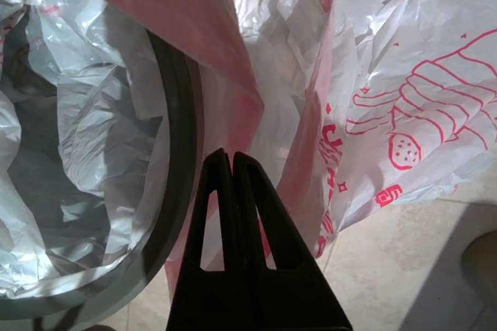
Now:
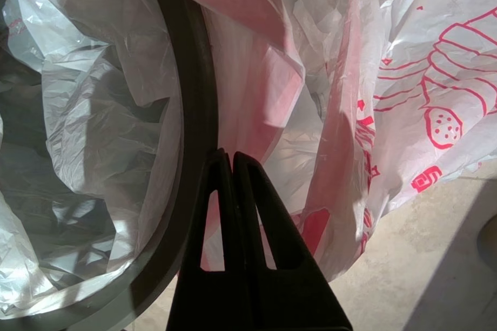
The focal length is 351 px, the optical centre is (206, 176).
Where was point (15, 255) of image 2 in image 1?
[26, 241]
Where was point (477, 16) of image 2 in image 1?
[444, 55]
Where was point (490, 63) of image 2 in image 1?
[451, 97]
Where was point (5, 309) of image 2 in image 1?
[14, 290]
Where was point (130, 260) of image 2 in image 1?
[123, 255]
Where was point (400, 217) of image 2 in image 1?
[385, 235]
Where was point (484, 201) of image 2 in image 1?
[467, 224]
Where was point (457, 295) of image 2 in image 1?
[442, 315]
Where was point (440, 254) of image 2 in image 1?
[425, 273]
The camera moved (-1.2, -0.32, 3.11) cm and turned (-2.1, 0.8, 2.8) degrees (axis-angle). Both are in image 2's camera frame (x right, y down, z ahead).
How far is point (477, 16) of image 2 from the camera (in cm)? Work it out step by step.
In image 1: (444, 55)
Lens distortion: small
With the camera's turn undone = (444, 55) rotated by (2.1, -0.8, -2.8) degrees = (434, 30)
Parallax in x = 434 − 477 = -43 px
Pixels from centre = 434 − 206 = 228 px
Depth = (focal length × move right − pixels from centre × move ahead) ÷ parallax = (351 × (-1.2) − 228 × 3.11) ÷ (-43) = (-421.2 − 709.08) ÷ (-43) = -1130.28 ÷ (-43) = 26.3 cm
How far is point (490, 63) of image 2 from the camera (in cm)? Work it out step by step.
In image 1: (451, 97)
Lens distortion: too large to triangulate
Depth by eye ≈ 23.9 cm
